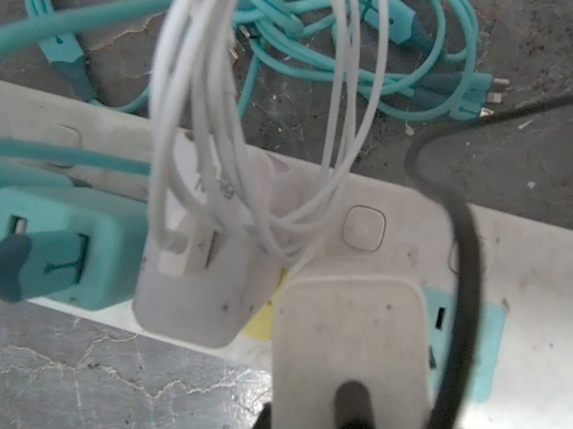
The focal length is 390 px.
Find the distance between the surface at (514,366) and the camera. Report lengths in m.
0.133 metres from the camera.
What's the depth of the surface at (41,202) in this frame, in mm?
Looks like 119 millimetres.
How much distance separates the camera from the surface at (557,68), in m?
About 0.158 metres.
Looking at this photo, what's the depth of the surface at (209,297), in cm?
The camera is 10.5 centimetres from the surface at (209,297).
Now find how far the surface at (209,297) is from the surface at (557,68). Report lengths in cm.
Looks like 17.3 centimetres.
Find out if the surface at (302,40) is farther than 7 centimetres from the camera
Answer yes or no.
yes
